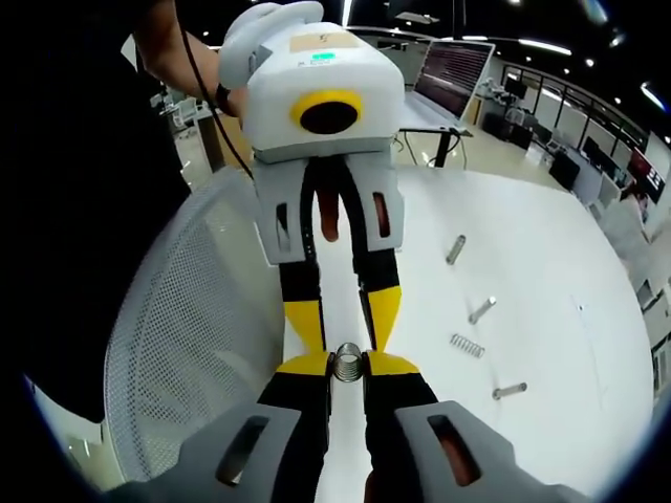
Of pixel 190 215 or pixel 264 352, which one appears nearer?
pixel 190 215

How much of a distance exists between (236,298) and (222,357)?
0.268ft

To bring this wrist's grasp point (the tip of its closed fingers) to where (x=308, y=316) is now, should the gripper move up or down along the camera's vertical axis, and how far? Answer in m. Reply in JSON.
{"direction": "up", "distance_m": 0.027}

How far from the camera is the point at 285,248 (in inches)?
4.68

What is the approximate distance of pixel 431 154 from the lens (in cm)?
238.0

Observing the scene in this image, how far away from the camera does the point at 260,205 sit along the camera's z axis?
11.5 cm

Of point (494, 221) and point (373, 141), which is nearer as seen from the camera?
point (373, 141)

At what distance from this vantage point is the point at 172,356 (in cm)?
16.6

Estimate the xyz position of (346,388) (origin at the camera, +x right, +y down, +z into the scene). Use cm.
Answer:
(0.3, 15.1, 22.3)

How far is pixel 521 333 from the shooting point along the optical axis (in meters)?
0.248

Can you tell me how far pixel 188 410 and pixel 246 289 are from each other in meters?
0.183

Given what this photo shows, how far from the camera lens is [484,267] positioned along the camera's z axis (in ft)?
1.086

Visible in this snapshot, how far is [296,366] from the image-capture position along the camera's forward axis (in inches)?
3.54

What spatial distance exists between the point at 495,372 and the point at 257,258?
0.377m

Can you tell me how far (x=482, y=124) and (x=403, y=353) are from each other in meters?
5.099

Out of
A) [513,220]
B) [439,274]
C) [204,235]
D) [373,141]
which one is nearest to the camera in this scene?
[373,141]

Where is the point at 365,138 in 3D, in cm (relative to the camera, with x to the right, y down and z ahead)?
(1.0, -5.8, 9.8)

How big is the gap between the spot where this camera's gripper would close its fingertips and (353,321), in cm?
15.5

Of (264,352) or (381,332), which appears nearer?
(381,332)

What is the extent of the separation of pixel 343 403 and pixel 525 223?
559mm

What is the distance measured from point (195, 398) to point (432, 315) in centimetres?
32.3

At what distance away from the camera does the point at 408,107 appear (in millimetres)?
494

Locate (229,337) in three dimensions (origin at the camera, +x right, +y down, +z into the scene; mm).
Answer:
(-146, 103, 241)

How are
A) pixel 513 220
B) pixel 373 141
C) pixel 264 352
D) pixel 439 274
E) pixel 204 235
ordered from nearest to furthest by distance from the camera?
pixel 373 141, pixel 204 235, pixel 264 352, pixel 439 274, pixel 513 220

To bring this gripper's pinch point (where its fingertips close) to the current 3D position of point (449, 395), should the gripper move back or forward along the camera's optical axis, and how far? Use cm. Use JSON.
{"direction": "forward", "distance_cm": 8.3}

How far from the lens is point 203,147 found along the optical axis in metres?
1.749

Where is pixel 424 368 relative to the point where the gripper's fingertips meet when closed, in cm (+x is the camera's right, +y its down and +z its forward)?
(9.4, 7.5, 10.9)
